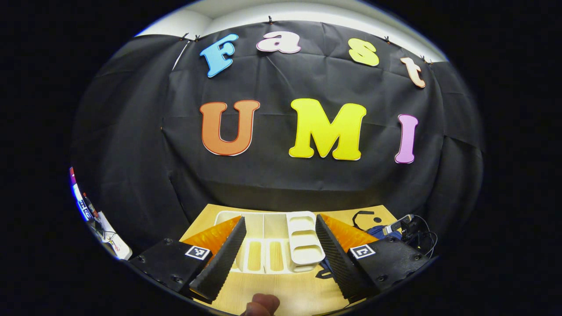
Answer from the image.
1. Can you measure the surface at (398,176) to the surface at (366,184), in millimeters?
About 217 mm, straight-line.
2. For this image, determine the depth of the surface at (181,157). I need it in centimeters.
Close to 58.0 cm.
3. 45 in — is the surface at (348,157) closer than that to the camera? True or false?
true
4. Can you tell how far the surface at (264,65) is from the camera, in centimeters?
47.1 cm, roughly.
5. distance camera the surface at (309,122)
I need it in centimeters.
That's 52.7 cm.
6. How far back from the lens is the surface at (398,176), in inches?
Around 21.3 in.
